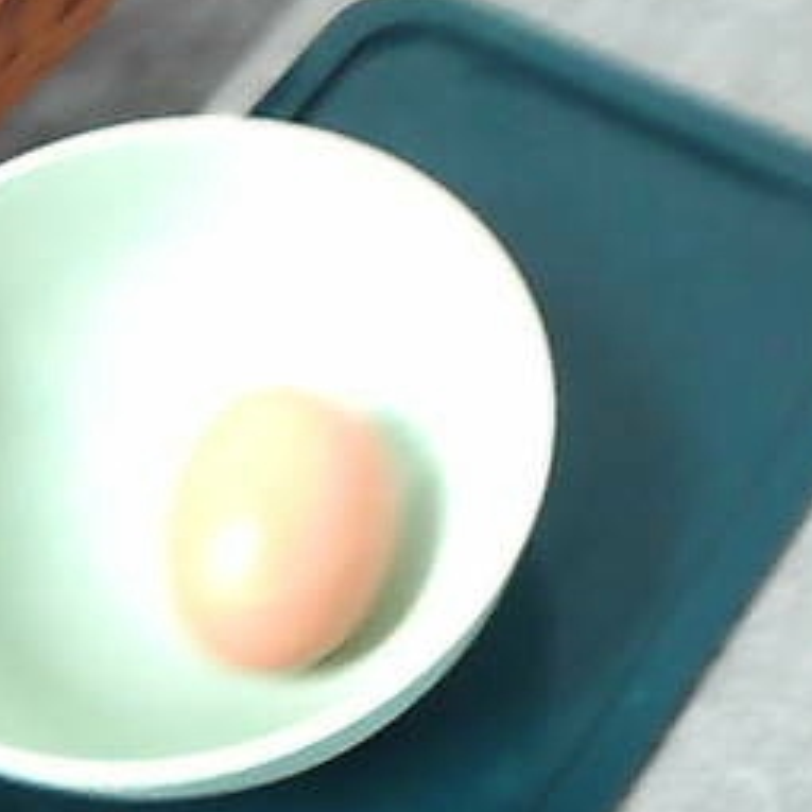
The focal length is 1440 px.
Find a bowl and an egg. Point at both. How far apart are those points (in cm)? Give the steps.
Bowl: at (11, 380), depth ≈ 28.6 cm
Egg: at (288, 485), depth ≈ 26.2 cm
Difference in the image plane ≈ 6.2 cm
Depth difference = 28.6 - 26.2 = 2.4 cm
Total distance = √(difference in the image plane² + depth difference²) = √(6.2² + 2.4²) = 6.6 cm
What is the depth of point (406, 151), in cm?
34.3
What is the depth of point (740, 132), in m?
0.333
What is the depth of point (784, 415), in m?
0.306
